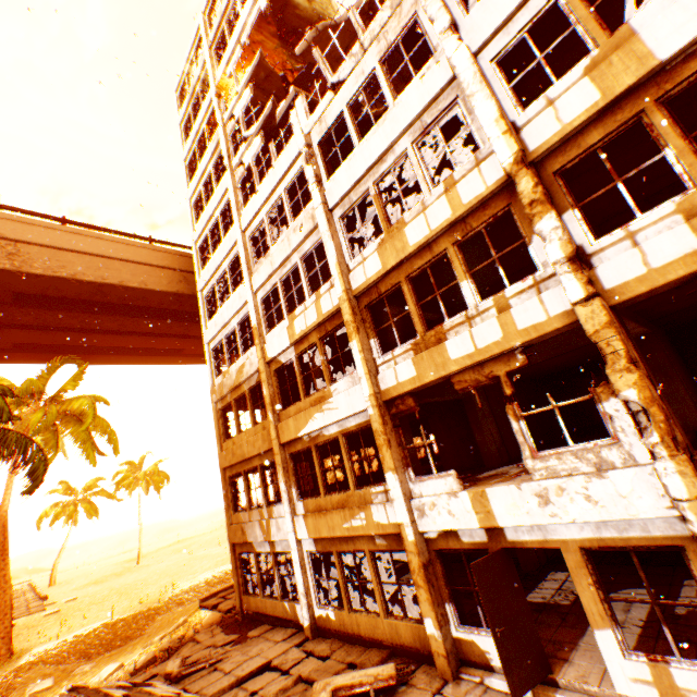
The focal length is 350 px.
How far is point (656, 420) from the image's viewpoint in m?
4.83

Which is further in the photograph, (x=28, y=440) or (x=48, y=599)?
(x=48, y=599)

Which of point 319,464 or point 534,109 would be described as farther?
point 319,464

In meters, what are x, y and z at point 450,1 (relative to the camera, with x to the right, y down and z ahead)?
(2.30, -7.84, 7.88)

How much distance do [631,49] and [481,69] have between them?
2.76 m

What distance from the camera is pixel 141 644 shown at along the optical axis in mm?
16906

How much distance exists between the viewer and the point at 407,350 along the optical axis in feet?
27.4

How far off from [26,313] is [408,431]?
72.3 ft

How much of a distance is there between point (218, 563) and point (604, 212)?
31.6 m

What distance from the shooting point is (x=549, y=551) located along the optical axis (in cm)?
1092

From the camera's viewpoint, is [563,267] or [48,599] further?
[48,599]

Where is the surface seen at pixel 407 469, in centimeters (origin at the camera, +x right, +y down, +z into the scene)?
(140, 287, 824)

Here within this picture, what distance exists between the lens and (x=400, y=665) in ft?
25.5

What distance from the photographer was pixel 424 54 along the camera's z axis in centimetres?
1017

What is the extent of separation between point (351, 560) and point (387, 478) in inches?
426

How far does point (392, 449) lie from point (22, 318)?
22.6 metres

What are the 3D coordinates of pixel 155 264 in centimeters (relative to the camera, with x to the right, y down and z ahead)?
(-1122, -490, 2022)

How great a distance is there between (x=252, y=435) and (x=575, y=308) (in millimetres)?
11789

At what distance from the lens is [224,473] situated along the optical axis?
1532 cm

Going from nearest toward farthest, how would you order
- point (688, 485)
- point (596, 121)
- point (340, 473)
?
1. point (688, 485)
2. point (596, 121)
3. point (340, 473)

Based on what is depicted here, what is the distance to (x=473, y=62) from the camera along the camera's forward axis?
7.07m

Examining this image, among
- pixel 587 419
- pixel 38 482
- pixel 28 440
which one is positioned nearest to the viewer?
pixel 38 482

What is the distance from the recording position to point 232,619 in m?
14.1
